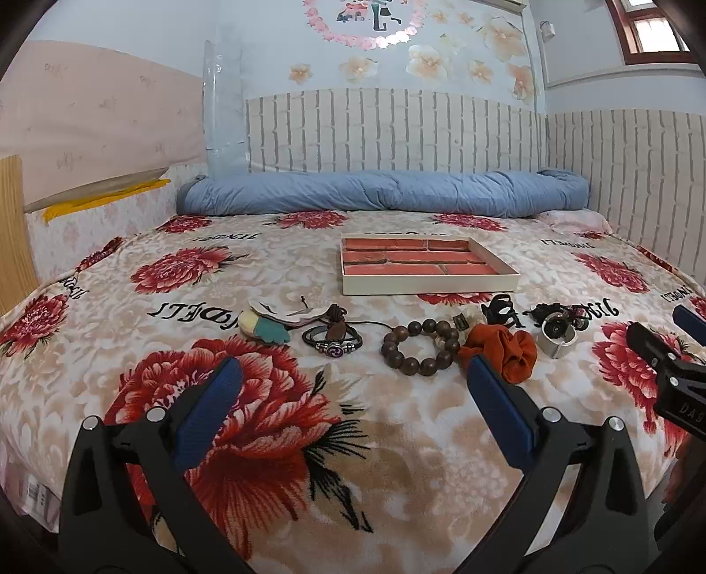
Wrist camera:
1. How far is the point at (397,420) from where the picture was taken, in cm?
21.5 cm
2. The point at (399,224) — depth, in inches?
34.1 in
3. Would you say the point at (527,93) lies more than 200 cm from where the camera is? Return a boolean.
false
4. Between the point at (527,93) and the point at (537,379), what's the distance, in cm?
179.3 cm
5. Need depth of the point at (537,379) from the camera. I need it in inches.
9.2 in
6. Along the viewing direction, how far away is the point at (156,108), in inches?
30.9 in
